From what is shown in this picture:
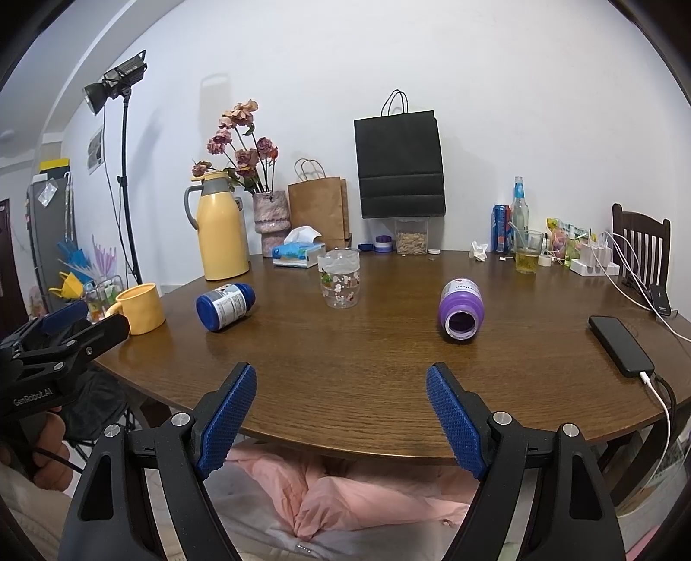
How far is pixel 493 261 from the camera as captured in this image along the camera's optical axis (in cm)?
67.5

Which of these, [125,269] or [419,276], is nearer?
[419,276]

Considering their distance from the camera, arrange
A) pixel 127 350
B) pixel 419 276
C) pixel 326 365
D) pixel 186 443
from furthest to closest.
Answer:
pixel 419 276, pixel 127 350, pixel 326 365, pixel 186 443

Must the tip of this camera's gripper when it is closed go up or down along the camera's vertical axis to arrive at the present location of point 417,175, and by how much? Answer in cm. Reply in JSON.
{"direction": "up", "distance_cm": 36.5}

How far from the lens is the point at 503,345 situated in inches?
11.51

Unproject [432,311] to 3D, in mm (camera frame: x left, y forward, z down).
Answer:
(-145, 408, 31)

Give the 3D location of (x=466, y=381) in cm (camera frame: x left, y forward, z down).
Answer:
(-13.0, 24.4, 9.3)

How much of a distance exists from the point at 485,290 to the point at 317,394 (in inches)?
15.56

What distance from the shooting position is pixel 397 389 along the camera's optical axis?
0.25m

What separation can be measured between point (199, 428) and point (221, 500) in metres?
0.33

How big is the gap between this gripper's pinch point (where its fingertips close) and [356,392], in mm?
138

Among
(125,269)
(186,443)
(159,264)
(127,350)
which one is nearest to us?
(186,443)

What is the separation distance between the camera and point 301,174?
2.907 feet

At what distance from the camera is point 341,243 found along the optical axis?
86.9 centimetres

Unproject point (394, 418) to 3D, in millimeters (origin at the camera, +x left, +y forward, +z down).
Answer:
(-47, 212, 111)

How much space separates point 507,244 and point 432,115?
0.47 metres

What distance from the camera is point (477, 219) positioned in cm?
78.1

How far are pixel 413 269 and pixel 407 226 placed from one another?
0.19m

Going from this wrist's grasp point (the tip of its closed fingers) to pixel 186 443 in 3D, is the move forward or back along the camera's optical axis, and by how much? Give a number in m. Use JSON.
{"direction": "back", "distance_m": 0.068}

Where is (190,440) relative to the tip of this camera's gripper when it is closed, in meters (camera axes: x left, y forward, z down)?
(0.048, -0.066, 0.010)

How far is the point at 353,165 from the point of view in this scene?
32.67 inches

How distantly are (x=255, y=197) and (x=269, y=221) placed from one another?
0.10m

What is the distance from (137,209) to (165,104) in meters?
0.64

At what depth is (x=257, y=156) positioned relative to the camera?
74.0 cm

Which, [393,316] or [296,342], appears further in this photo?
[393,316]

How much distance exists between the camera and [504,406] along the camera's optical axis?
0.654 ft

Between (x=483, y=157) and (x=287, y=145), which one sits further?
(x=287, y=145)
